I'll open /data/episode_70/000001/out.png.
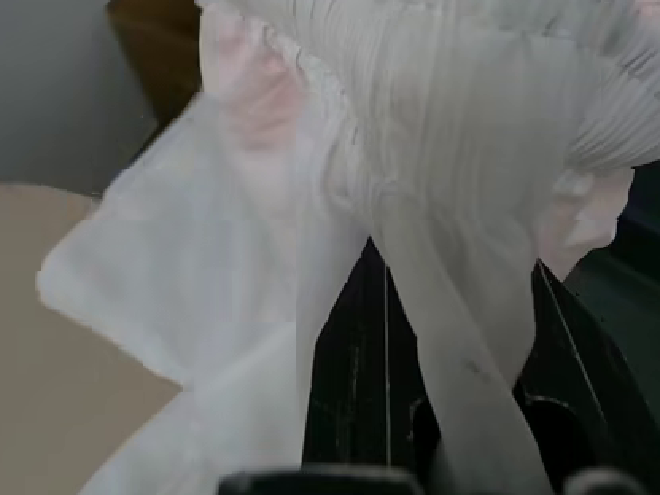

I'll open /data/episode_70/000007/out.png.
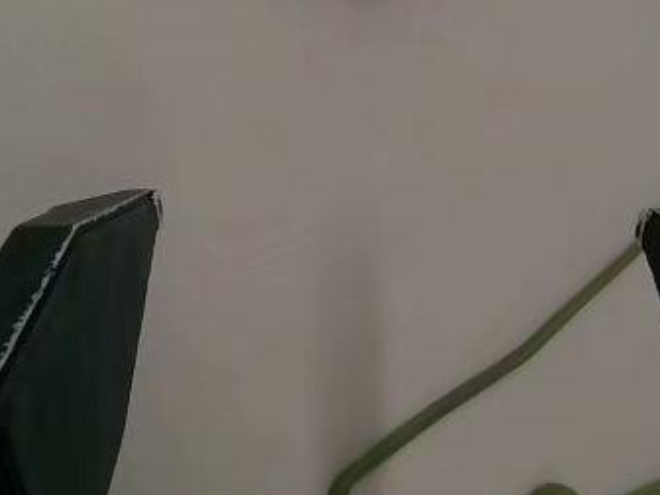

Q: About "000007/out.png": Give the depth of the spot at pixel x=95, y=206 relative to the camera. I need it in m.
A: 0.088 m
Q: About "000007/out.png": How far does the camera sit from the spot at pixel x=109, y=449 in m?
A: 0.082 m
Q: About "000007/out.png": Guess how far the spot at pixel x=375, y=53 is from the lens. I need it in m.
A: 0.211 m
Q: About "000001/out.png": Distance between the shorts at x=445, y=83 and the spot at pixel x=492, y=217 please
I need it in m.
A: 0.015 m
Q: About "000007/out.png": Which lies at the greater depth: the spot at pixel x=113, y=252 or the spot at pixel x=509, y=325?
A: The spot at pixel x=509, y=325
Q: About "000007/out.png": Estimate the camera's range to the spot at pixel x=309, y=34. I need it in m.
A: 0.198 m
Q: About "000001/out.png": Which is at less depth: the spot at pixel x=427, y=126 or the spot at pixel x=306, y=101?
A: The spot at pixel x=427, y=126
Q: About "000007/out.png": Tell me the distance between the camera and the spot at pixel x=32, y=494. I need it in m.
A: 0.064 m
